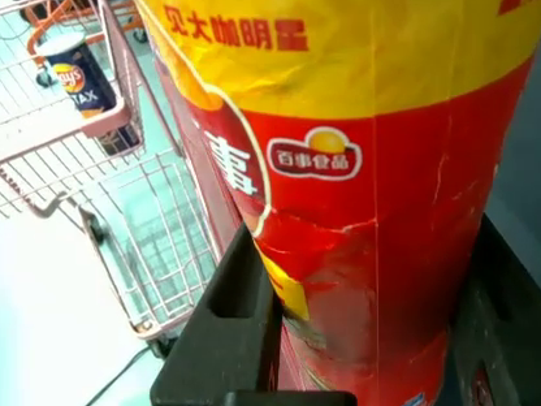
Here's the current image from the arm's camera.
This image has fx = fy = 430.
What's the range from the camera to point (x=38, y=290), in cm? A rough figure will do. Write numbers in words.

One hundred fifty-two centimetres

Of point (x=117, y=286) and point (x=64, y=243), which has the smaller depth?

Point (x=117, y=286)

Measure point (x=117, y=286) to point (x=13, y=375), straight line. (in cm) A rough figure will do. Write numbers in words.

Thirty-six centimetres

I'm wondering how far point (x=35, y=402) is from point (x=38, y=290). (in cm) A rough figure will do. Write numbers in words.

Thirty-eight centimetres

